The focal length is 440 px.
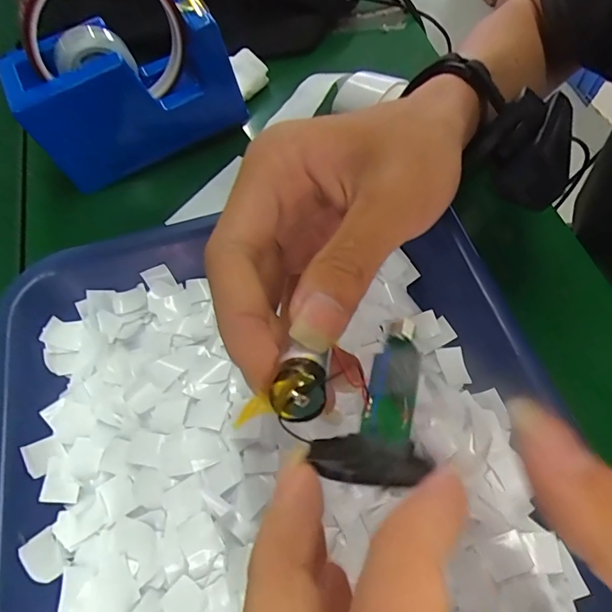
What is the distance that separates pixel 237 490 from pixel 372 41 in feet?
1.391

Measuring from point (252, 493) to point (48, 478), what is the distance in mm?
95

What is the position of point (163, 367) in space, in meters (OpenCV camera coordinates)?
(-0.074, 0.032, 0.235)

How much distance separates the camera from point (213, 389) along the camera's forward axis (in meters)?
0.229

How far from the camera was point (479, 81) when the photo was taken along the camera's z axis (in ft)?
0.676

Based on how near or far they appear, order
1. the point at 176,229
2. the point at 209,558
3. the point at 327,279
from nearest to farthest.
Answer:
the point at 327,279 → the point at 209,558 → the point at 176,229

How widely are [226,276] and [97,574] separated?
14.8cm

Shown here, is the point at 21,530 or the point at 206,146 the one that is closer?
the point at 21,530

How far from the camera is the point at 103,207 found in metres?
0.368

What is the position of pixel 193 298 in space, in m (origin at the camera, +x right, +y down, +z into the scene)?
(-0.065, -0.004, 0.258)

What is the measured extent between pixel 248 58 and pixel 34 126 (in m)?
0.167

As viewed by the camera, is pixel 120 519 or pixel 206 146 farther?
pixel 206 146

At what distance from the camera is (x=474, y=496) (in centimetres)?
19.9

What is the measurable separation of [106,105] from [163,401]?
0.607ft

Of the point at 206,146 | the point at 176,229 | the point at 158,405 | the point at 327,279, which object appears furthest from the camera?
the point at 206,146

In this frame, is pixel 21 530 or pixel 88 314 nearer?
pixel 21 530

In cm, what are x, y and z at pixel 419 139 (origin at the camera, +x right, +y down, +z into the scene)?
(4.1, -6.0, 15.6)

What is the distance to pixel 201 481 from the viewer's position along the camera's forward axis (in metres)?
0.202

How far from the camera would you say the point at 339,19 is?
394 mm

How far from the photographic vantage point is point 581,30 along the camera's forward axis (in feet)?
0.818

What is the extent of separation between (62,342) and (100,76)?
152 millimetres

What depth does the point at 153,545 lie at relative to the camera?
195 mm

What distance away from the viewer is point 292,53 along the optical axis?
37.8 centimetres
